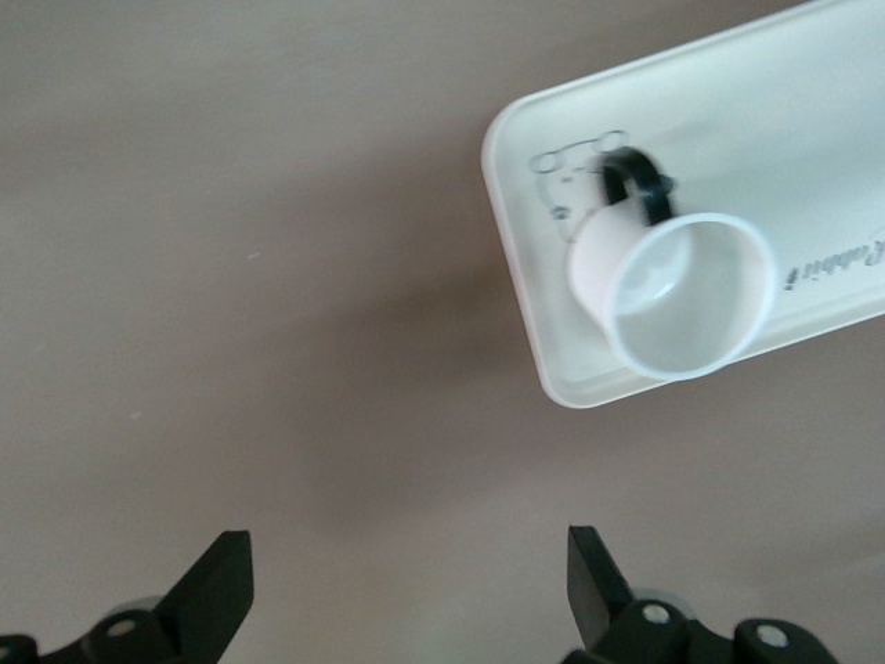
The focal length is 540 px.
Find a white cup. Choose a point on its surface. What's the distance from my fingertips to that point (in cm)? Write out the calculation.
Where the fingertips would meet: pixel (413, 540), depth ≈ 16.4 cm
White cup: pixel (681, 289), depth ≈ 37.0 cm
Ahead = object depth - fingertip depth = 37.0 - 16.4 = 20.6 cm
Right of the fingertips ≈ 17.2 cm
Down from the fingertips ≈ -9.6 cm
Distance = sqrt(ahead^2 + right^2 + down^2) = sqrt(20.6^2 + 17.2^2 + (-9.6)^2) = 28.5 cm
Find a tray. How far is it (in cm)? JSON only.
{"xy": [761, 114], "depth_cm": 33.3}
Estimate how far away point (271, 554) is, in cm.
43.5
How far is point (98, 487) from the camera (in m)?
0.39
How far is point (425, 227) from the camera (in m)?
0.34
